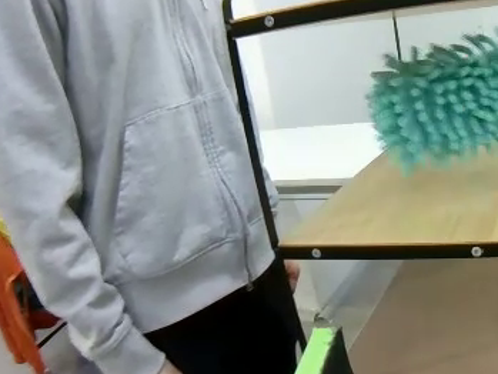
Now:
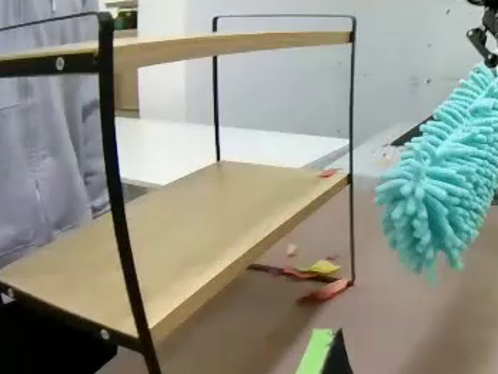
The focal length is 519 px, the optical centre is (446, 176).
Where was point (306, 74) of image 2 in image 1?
[370, 71]
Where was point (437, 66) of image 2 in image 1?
hidden
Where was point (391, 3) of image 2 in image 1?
out of view
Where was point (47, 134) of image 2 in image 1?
[223, 129]
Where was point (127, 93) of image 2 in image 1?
hidden
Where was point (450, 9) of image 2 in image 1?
out of view
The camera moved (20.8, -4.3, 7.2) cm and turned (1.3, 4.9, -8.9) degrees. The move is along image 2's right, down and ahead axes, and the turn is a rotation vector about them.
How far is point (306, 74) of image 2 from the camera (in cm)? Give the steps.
Match in image 1: (370, 71)
Lens distortion: too large to triangulate
Estimated depth ~ 283.4 cm
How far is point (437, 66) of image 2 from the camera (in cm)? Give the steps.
Match in image 1: hidden, so can't triangulate
Estimated depth ~ 329.6 cm
